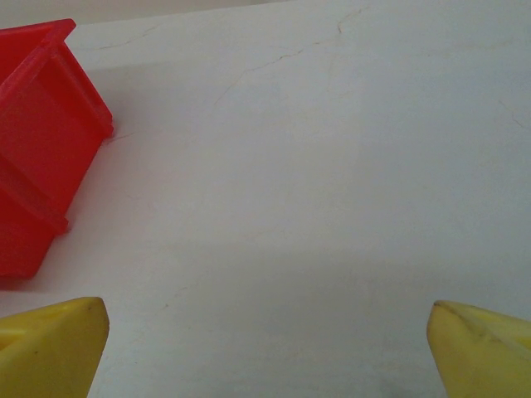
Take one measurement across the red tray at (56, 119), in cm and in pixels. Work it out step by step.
Physical size ≈ 14.2 cm
Opposite edges: (56, 21), (56, 235)
Size in pixels = 235 − 21 = 214 px
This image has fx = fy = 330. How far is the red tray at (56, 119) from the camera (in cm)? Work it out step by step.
Distance = focal length × physical size / size in pixels = 330 × 14.2 / 214 = 21.9 cm
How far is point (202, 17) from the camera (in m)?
0.372
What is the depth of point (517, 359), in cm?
6.3
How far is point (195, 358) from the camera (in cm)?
15.0
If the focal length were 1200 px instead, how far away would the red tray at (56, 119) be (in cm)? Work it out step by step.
Distance = focal length × physical size / size in pixels = 1200 × 14.2 / 214 = 79.6 cm
